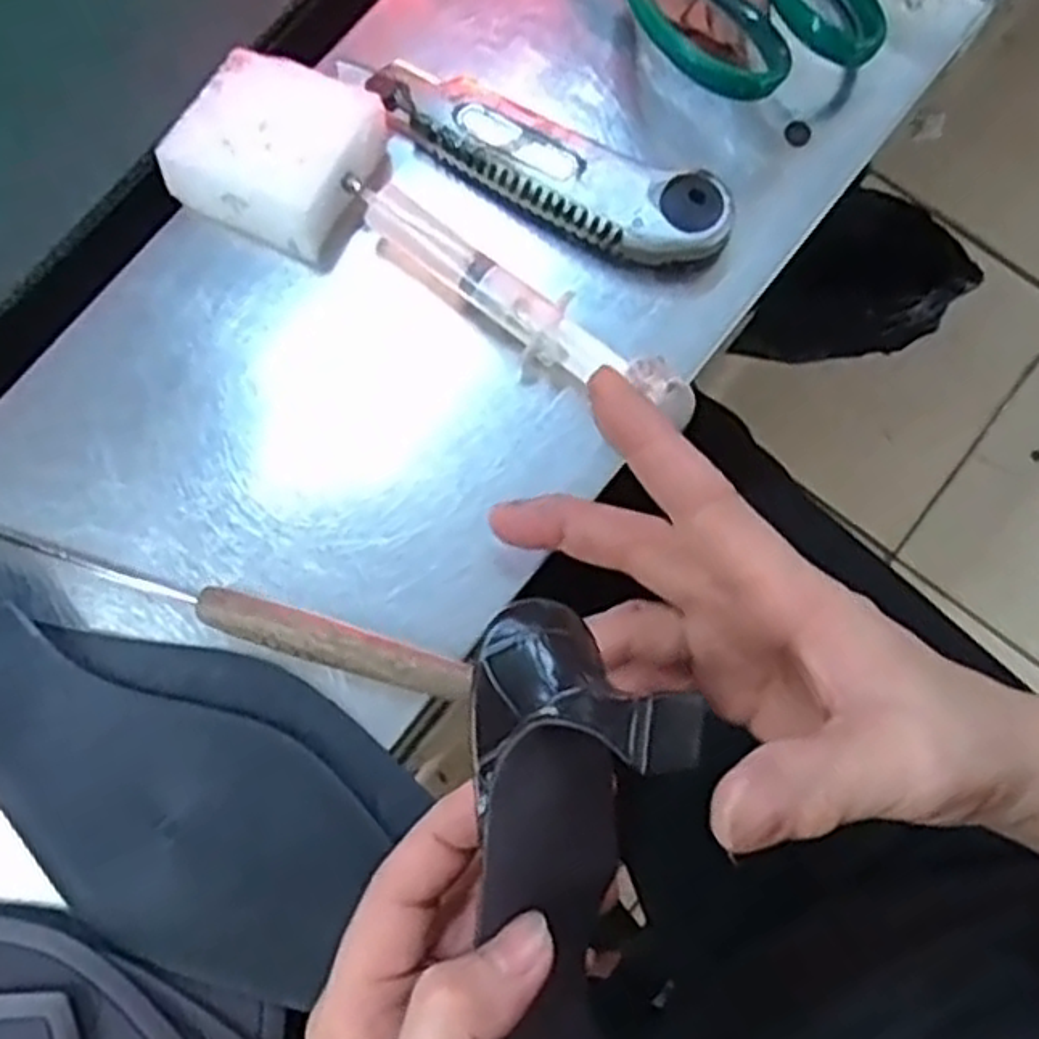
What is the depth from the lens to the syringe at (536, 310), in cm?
36.8
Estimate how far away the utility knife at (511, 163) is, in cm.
37.9
